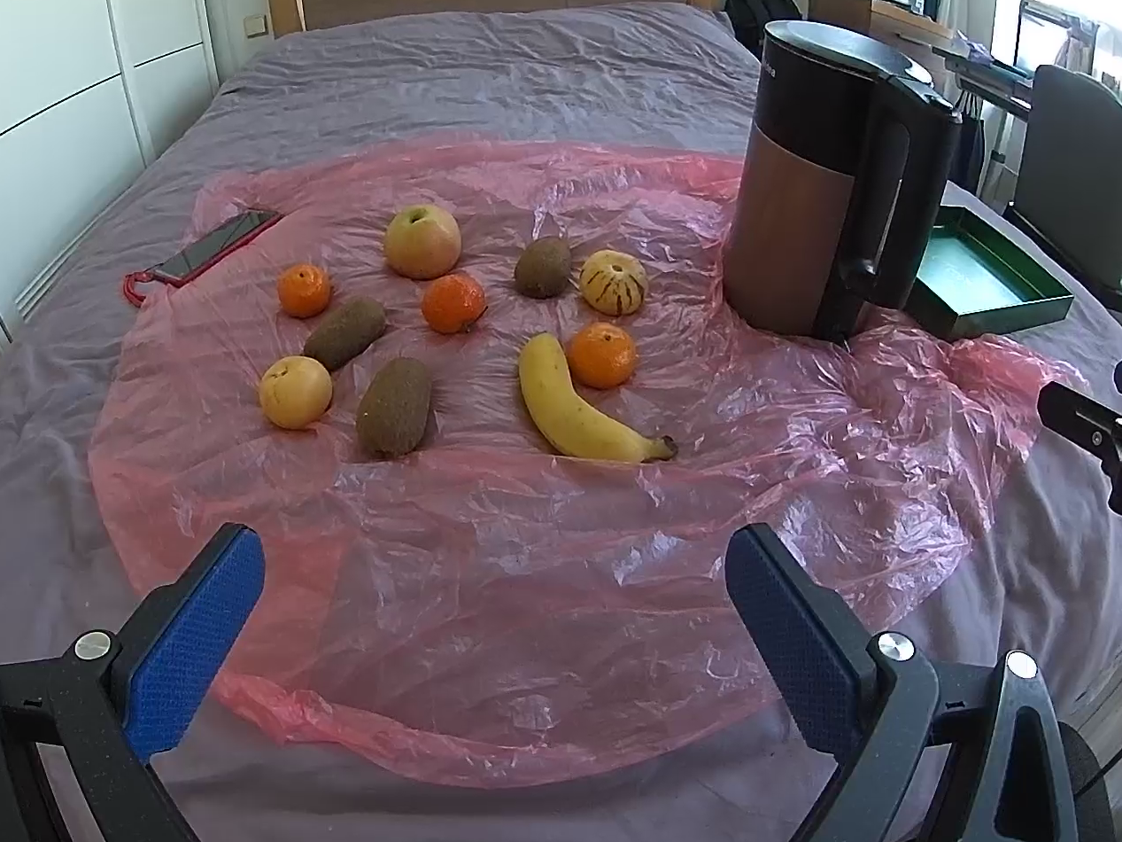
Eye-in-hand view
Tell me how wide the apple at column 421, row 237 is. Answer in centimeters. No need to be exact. 7 cm.
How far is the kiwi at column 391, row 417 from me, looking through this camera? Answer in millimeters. 321 mm.
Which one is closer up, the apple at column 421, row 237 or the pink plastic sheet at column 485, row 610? The pink plastic sheet.
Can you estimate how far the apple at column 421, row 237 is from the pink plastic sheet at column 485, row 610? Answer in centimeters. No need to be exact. 32 cm.
